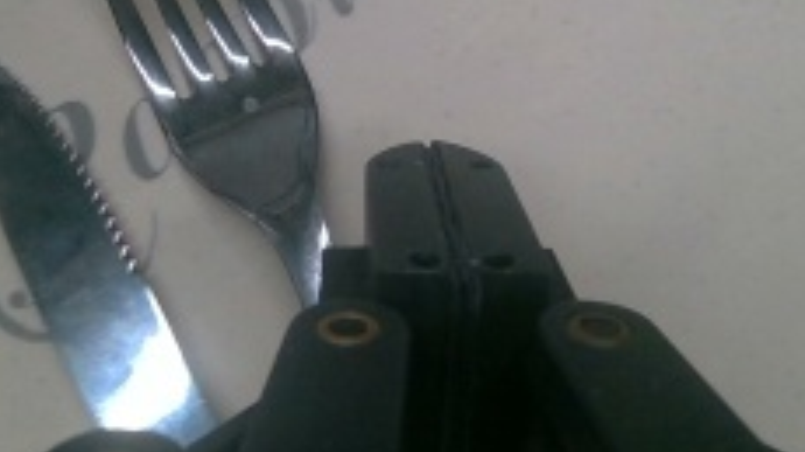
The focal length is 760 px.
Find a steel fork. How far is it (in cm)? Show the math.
Location: (239, 131)
Edge pixels: (144, 89), (282, 27)
Size in pixels = √((282 − 144)² + (89 − 27)²) = 151 px
Real size ≈ 2.4 cm
Depth = focal length × real size / size in pixels = 760 × 2.4 / 151 = 12.1 cm
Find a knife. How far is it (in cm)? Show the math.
Location: (113, 334)
Edge pixels: (14, 257), (108, 209)
Size in pixels = √((108 − 14)² + (257 − 209)²) = 106 px
Real size ≈ 1.5 cm
Depth = focal length × real size / size in pixels = 760 × 1.5 / 106 = 10.8 cm
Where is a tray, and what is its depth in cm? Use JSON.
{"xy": [726, 1], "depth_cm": 12.7}
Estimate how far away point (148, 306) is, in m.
0.11
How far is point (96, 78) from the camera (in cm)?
12.3
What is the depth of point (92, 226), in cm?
11.6
